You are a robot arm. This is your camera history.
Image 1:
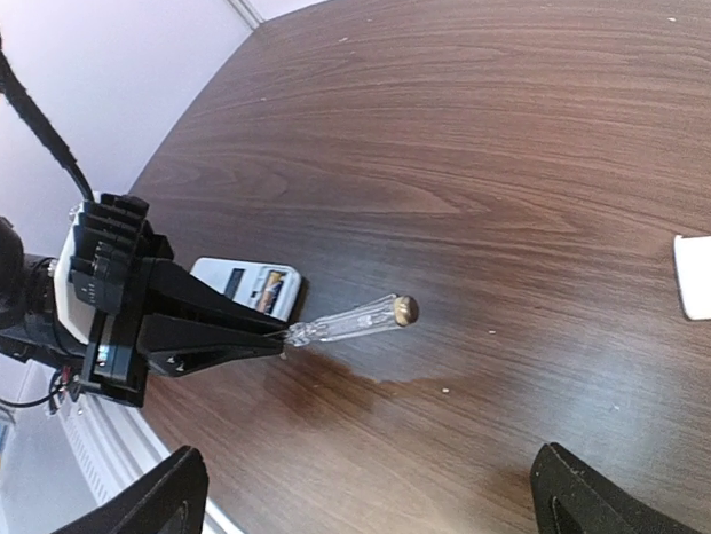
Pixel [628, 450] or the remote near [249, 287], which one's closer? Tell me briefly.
That would be pixel [628, 450].
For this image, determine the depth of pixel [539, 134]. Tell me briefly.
I'd estimate 254 mm.
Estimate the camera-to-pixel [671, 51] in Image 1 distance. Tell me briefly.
221 mm.
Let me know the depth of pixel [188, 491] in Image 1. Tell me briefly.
About 82 mm.
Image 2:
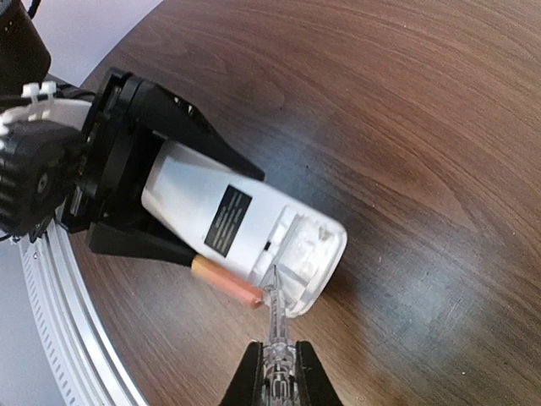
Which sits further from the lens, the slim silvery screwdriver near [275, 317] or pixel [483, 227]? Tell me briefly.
Pixel [483, 227] is the farther one.
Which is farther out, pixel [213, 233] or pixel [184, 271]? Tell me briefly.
Farther: pixel [184, 271]
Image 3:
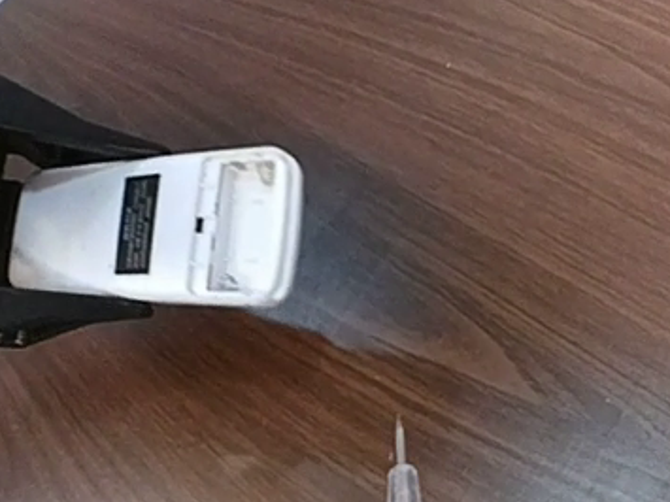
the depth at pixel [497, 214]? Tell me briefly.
That's 304 mm.
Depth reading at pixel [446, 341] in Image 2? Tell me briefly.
It's about 137 mm away.
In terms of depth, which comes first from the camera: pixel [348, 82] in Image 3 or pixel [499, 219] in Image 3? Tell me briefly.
Pixel [499, 219] in Image 3 is in front.
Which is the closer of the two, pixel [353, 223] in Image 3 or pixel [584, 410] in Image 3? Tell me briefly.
It's pixel [584, 410] in Image 3.
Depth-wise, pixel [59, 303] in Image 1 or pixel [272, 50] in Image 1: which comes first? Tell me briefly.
Pixel [59, 303] in Image 1 sits closer.
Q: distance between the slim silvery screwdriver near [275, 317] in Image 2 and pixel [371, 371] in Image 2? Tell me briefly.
About 89 mm.
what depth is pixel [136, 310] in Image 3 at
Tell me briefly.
225 mm.
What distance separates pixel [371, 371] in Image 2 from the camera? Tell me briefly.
Estimated at 146 mm.
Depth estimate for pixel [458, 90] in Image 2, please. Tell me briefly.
It's roughly 186 mm from the lens.
